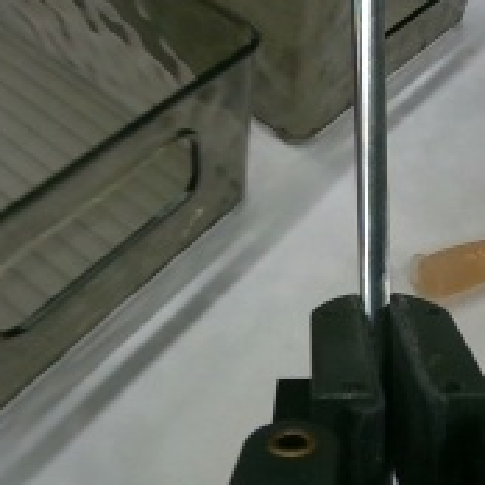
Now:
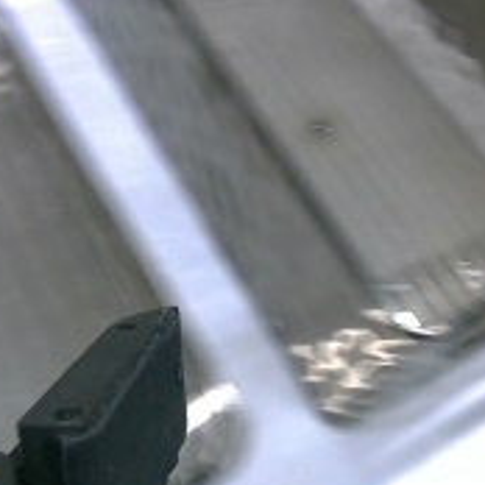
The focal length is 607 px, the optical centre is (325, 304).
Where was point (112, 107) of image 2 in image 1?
out of view
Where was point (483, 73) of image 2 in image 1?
[60, 6]
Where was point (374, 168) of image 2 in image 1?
out of view
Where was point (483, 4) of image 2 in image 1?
out of view
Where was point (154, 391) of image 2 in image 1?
on the gripper
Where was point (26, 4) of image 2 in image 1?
out of view
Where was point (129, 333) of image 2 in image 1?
on the gripper
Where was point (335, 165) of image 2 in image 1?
out of view
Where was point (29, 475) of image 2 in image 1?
on the gripper
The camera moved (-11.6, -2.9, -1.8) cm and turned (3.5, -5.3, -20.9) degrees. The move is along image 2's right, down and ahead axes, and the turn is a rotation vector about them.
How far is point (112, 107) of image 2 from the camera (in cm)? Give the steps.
In image 1: out of view, so can't triangulate
Depth by eye ≈ 26.5 cm
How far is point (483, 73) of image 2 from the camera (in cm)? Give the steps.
In image 1: (60, 6)
Lens distortion: small
With the camera's turn undone = (60, 6) rotated by (-3.5, 5.3, 20.9) degrees = (239, -3)
Parallax in x = 239 − 483 = -244 px
Pixels from centre = 239 − 325 = -86 px
Depth = (focal length × move right − pixels from centre × move ahead) / parallax = (607 × (-11.6) − (-86) × (-1.8)) / (-244) = (-7041.2 − 154.8) / (-244) = -7196 / (-244) = 29.5 cm
